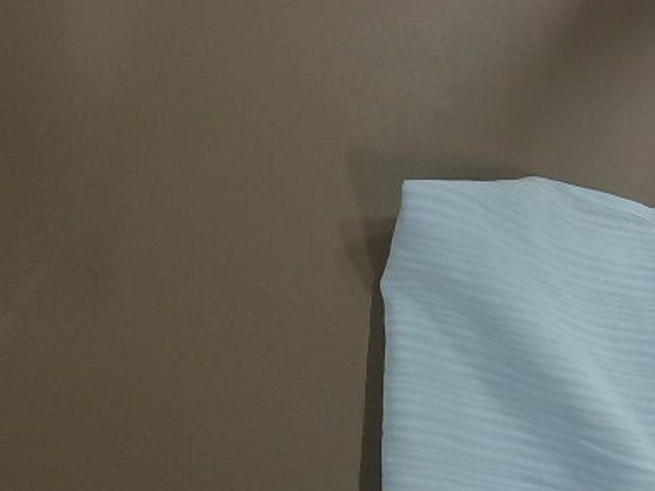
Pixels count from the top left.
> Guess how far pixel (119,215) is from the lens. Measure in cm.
32.8
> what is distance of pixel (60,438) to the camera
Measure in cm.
29.8
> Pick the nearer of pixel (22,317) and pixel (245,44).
pixel (22,317)
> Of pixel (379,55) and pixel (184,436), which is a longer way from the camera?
pixel (379,55)
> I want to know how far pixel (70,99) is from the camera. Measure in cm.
33.5
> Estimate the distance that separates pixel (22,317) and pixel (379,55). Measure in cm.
20.5
